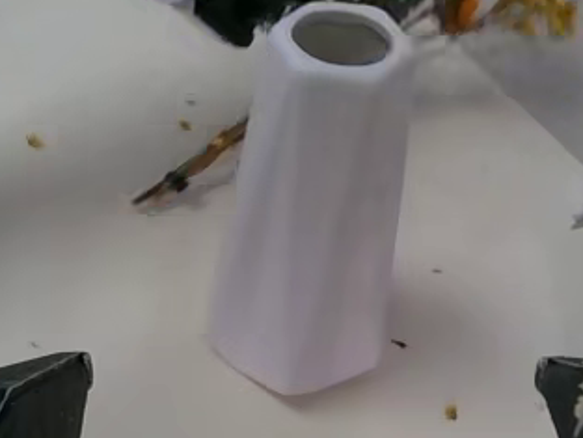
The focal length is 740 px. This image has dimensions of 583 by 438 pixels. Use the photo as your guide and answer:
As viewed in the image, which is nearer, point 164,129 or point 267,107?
point 267,107

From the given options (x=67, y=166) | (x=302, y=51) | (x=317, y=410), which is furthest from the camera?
(x=67, y=166)

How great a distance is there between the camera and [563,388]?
94 millimetres

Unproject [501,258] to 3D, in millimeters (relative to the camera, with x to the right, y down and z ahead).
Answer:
(106, 21, 379)

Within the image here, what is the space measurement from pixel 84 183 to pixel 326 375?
166mm

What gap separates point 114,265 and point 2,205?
68mm

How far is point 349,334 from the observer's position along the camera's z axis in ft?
0.932

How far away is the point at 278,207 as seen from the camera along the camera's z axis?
247mm

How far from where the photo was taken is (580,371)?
9.1 cm

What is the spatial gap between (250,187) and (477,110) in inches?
9.77

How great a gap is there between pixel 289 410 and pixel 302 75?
0.146 meters

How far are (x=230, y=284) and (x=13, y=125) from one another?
7.41 inches

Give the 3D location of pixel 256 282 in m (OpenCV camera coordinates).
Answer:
(-0.013, 0.024, 0.269)

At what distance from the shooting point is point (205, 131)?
1.360 feet

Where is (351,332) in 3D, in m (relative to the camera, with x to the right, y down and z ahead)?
(0.023, 0.044, 0.284)

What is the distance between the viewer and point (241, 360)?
29.7 centimetres

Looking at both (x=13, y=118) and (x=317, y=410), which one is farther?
(x=13, y=118)

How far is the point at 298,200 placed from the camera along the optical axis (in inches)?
9.53

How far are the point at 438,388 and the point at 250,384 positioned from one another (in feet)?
0.271

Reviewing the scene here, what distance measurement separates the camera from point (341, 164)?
0.771 ft

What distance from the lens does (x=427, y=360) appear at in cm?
32.9

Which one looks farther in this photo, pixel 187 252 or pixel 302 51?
pixel 187 252

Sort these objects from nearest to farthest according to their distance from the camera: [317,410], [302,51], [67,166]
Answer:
[302,51]
[317,410]
[67,166]
